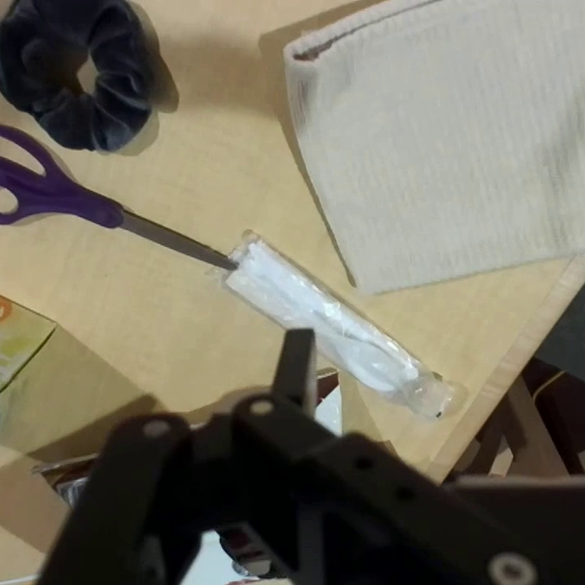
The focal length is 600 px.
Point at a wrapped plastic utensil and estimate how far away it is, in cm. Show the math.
Location: (333, 321)
Opposite edges: (232, 253), (442, 414)
Size in pixels = √((442 − 232)² + (414 − 253)²) = 265 px
Physical size ≈ 21.2 cm
Depth = focal length × physical size / size in pixels = 600 × 21.2 / 265 = 48.0 cm
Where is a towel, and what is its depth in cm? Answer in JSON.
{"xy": [486, 146], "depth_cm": 38.9}
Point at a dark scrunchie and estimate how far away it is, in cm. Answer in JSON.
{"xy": [77, 68], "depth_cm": 38.1}
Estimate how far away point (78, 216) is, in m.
0.428
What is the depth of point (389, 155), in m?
0.393
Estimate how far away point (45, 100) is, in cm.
37.4
